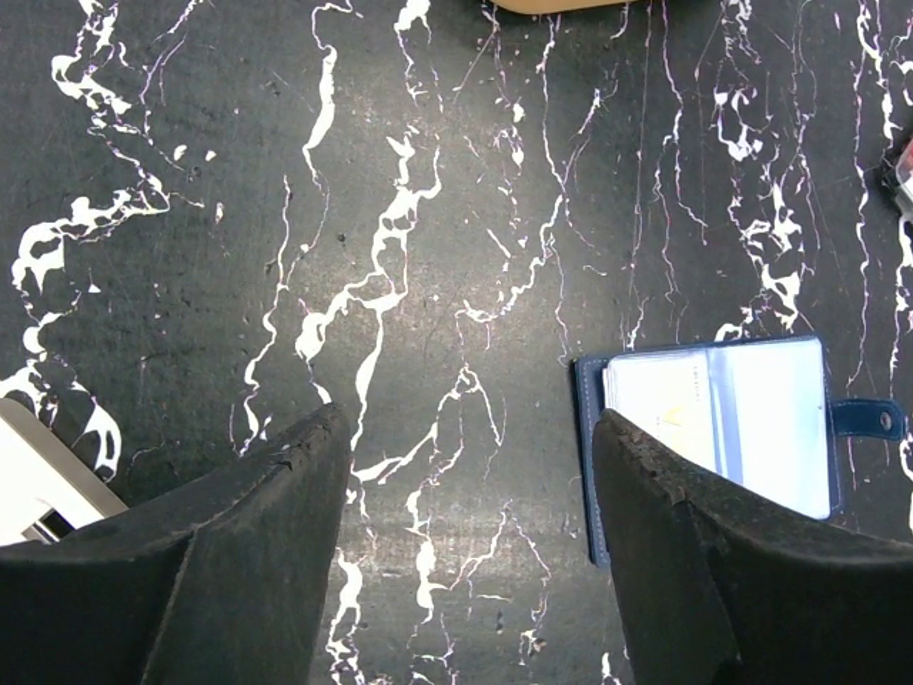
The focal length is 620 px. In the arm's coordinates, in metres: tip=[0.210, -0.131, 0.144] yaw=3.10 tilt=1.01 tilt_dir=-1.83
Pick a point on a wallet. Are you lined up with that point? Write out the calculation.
Wallet: at (731, 400)
Going straight down, the gripper lands at: (374, 414)
Error right in the picture ≈ 0.182 m
Error up in the picture ≈ 0.008 m
Picture right, in the arm's axes = (cos(yaw), sin(yaw)) = (cos(3.10), sin(3.10)) = (-0.999, 0.042)
Picture up, in the arm's axes = (-sin(yaw), cos(yaw)) = (-0.042, -0.999)
Move = error right · picture right + error up · picture up = 0.182 · (-0.999, 0.042) + 0.008 · (-0.042, -0.999) = (-0.182, 0.000) m
Goal = tip + move = (0.210, -0.131) + (-0.182, 0.000) = (0.028, -0.131) m
Distance to move = √((-0.182)² + 0.000²) = 0.182 m
Lined up (within 0.02 m)? 0.182 ≥ 0.02, so no
